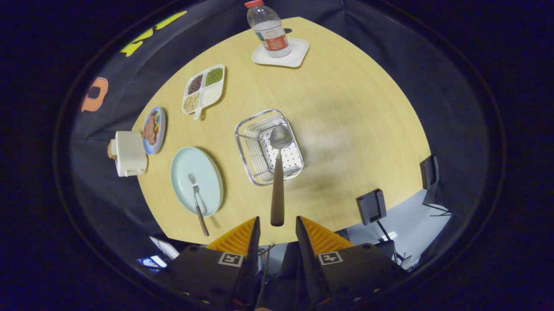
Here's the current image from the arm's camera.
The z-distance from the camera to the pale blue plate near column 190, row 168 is 32.6 cm.
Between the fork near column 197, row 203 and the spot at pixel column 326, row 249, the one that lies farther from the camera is the fork near column 197, row 203.
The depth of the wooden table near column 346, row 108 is 24.7 cm.
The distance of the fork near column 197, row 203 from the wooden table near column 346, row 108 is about 45.1 cm.
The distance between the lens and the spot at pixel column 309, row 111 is 26.4 cm.
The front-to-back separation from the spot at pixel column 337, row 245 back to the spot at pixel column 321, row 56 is 17.6 cm.
